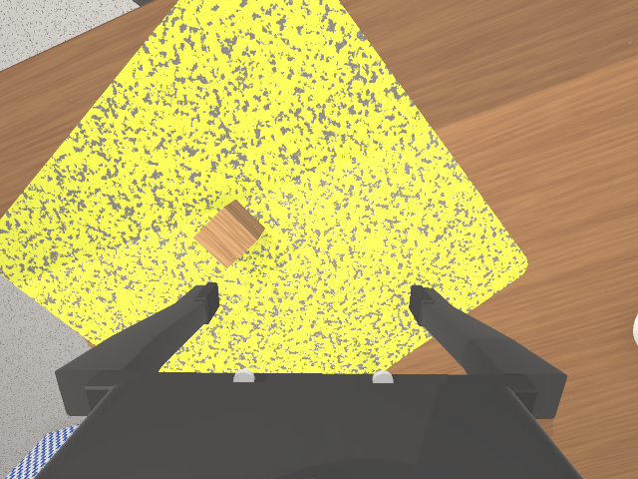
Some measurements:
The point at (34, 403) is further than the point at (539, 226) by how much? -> The gap is 97.3 centimeters.
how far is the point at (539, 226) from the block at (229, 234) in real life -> The distance is about 28.1 centimeters.
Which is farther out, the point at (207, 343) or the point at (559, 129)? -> The point at (207, 343), by depth.
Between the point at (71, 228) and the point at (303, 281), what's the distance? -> approx 22.2 centimeters
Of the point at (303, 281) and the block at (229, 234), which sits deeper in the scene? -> Probably the point at (303, 281).
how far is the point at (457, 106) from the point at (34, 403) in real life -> That's roughly 183.5 centimeters.
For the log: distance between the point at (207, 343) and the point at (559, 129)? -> Roughly 38.7 centimeters.
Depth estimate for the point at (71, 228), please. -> 27.7 centimeters, roughly.
